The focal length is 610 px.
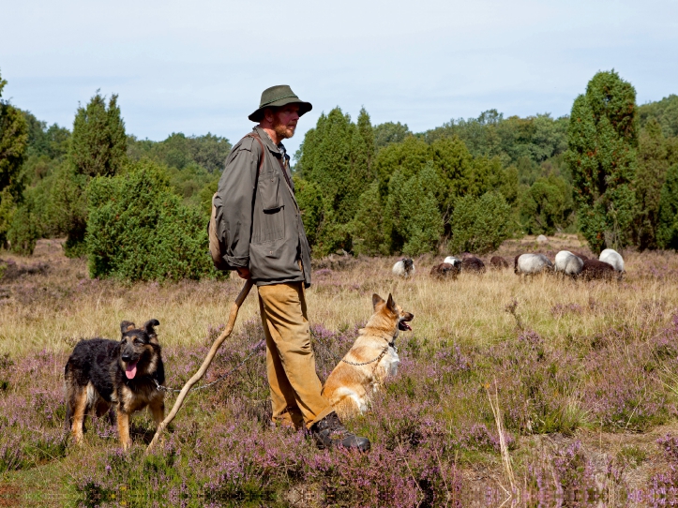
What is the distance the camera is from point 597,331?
8.56m

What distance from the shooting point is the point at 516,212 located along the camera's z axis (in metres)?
50.6

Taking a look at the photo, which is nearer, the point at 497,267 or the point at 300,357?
the point at 300,357

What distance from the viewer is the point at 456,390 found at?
19.3 ft

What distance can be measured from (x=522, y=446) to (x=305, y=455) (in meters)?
1.77

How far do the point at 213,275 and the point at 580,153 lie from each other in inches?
598

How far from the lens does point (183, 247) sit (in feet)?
54.4

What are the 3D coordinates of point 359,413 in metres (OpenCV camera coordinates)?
(0.18, 1.43, 5.42)

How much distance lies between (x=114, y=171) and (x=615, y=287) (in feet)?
71.9

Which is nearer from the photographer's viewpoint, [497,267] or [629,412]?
[629,412]

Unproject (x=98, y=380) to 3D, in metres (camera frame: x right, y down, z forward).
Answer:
(-2.11, 1.11, 5.37)

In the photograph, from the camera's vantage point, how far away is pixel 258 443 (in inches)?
178

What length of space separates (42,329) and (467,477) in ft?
27.7

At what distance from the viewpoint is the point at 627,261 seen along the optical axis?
21.8 meters

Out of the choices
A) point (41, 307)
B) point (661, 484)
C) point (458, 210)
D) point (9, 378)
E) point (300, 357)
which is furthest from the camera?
point (458, 210)

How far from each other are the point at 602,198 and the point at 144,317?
18.8 m

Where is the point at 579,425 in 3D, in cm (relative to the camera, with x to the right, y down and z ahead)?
(206, 147, 520)

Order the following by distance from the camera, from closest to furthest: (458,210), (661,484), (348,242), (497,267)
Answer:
(661,484) < (497,267) < (458,210) < (348,242)

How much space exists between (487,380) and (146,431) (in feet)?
11.0

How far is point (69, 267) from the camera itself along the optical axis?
26.4 meters

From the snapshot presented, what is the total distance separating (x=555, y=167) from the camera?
78.5 meters

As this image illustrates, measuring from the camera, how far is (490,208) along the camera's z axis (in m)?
29.7

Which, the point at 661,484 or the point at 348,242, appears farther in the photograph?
the point at 348,242
